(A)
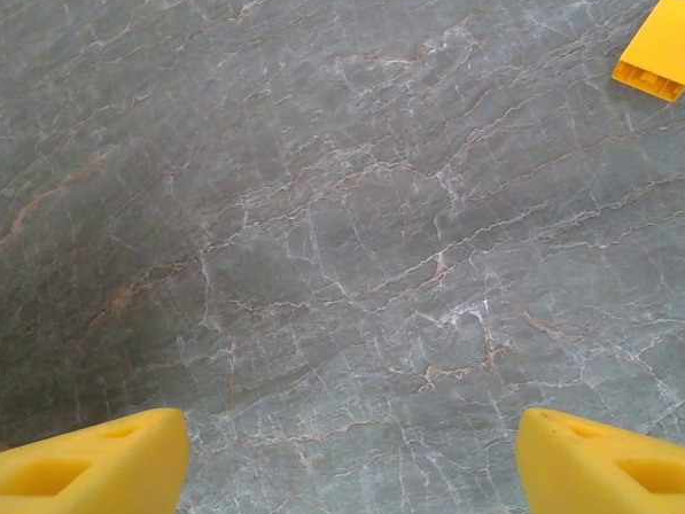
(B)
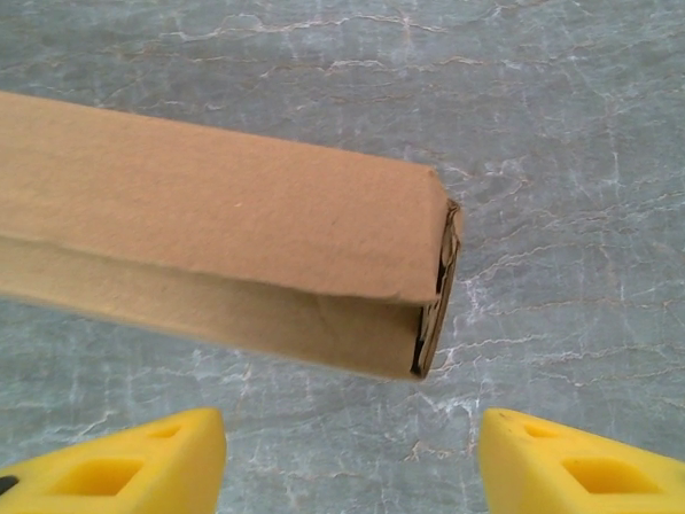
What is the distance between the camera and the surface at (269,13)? 0.340 m
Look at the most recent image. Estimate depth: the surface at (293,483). 0.256 m
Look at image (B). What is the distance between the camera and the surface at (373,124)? 0.311 m
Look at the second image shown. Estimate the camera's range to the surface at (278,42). 0.333 m
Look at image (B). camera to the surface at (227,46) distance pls 0.335 m
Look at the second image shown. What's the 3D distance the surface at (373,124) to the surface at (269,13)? 0.124 m
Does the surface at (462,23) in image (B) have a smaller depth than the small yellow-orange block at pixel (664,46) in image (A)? no
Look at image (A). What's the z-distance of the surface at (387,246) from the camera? 0.238 m
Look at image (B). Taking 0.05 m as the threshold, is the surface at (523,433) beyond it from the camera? yes
